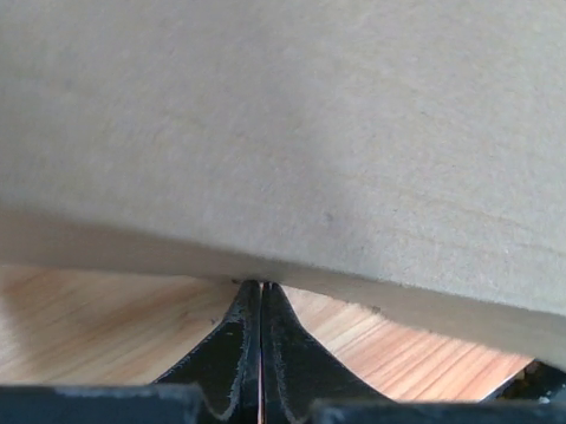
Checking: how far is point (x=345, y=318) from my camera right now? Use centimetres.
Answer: ~16.5 cm.
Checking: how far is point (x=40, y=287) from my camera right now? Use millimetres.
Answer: ~128 mm.
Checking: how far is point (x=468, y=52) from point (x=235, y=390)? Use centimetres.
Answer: ~11.0 cm.
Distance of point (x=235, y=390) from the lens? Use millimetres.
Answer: ~74 mm.
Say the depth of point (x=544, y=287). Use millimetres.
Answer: ~128 mm.
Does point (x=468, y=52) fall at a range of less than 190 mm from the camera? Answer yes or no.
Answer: Yes.
